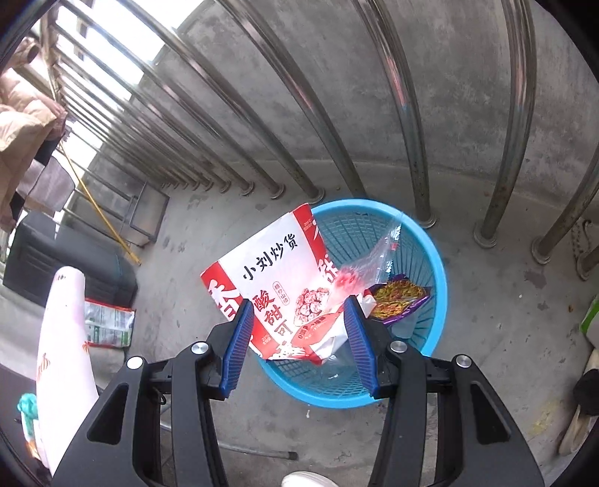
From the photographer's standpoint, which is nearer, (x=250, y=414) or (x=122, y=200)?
(x=250, y=414)

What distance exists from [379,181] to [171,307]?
0.841 metres

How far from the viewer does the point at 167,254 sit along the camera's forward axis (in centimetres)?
95.7

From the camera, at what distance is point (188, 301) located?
73.8cm

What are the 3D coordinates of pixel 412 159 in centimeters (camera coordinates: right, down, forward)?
(17.3, -13.2, 29.8)

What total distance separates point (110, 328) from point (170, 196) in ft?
2.793

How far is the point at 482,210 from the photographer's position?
1.213 feet

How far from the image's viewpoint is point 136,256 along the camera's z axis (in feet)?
3.737

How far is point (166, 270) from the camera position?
91.5cm

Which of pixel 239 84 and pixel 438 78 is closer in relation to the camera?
pixel 438 78

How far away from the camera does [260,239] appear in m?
0.274

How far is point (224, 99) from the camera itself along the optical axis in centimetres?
35.3

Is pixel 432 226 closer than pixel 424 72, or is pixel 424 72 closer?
pixel 424 72

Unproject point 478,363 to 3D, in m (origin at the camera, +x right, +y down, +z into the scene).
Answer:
(0.324, 0.209, 0.274)

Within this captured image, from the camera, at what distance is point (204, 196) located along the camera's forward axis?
3.199 ft

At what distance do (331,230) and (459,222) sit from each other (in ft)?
0.975

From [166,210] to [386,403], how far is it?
4.459 feet

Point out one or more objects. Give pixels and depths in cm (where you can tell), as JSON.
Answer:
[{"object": "purple-yellow packet", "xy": [401, 296], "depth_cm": 25.2}, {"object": "dark bin", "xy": [64, 259]}, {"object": "red-and-white snack bag", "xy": [277, 277], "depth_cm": 28.6}, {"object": "blue plastic basket", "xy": [431, 240]}, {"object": "clear plastic wrapper", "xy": [374, 262]}, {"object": "green-white packet", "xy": [107, 324], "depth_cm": 79.7}]
